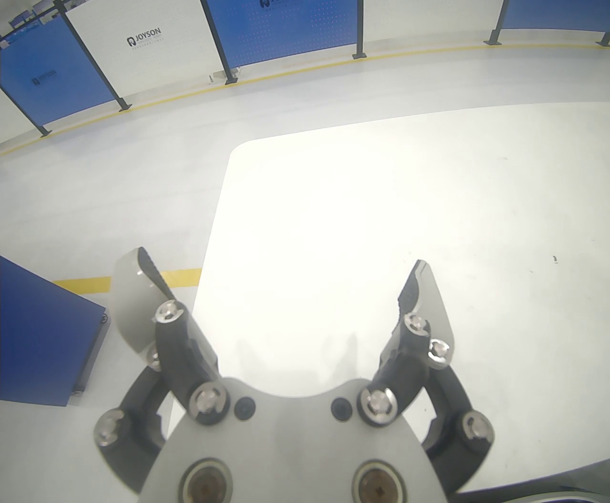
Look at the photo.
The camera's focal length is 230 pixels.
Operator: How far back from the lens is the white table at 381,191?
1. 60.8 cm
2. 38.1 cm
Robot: 2.
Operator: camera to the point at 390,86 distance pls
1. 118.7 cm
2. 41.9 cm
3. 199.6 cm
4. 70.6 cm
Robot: 3.
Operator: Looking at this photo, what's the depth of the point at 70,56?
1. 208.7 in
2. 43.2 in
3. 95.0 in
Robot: 3.
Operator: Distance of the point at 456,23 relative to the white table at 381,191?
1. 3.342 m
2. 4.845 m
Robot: 1.
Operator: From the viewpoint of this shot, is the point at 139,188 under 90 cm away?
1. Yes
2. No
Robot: 2.
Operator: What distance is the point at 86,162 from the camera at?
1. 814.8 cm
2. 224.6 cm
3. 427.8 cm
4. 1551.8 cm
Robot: 2.
